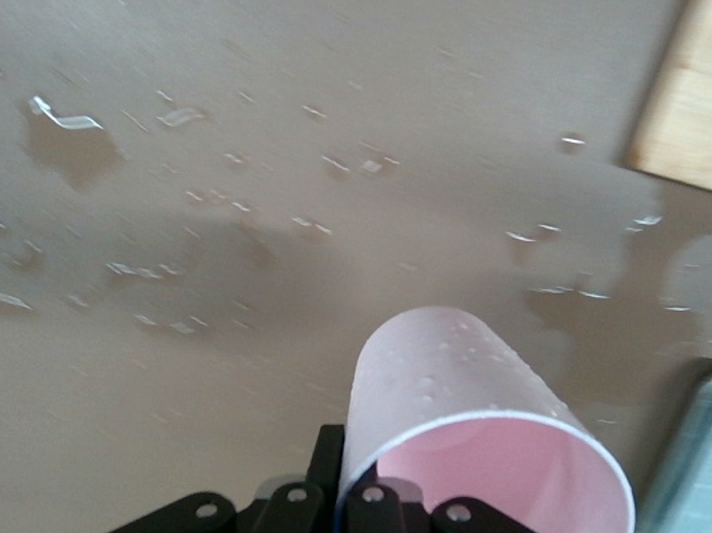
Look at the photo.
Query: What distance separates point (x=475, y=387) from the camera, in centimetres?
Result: Somewhere near 12.4 cm.
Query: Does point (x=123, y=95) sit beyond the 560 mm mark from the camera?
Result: no
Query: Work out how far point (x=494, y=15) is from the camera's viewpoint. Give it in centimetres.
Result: I'd estimate 26.3 cm.
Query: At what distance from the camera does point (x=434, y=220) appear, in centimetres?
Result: Somewhere near 29.8 cm.
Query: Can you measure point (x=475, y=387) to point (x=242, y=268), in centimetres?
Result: It comes to 20.6 cm.
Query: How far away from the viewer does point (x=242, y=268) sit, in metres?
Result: 0.304 m, roughly.
